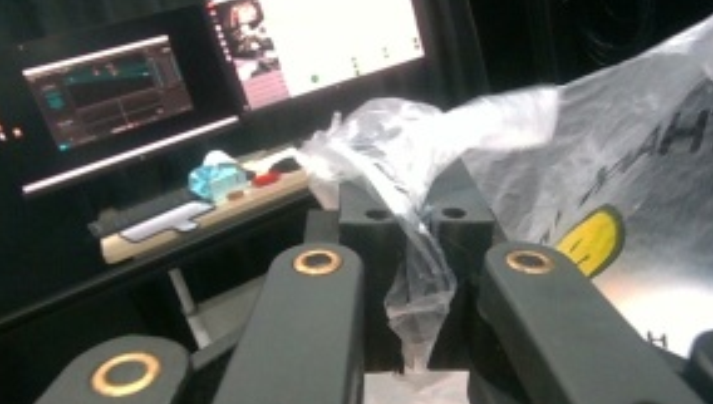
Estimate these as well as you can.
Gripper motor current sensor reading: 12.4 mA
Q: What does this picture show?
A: A dark robotic gripper holds crumpled clear plastic in front of a desk-like surface with small items on it and lit screens behind.
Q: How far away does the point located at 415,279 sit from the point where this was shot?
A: 94 millimeters
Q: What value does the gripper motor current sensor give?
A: 12.4 mA
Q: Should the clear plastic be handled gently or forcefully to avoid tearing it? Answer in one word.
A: Gently
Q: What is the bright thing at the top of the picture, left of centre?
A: A lit screen
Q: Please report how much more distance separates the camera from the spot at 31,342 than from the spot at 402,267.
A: 1536 millimeters
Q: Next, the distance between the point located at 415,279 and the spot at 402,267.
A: 3 millimeters
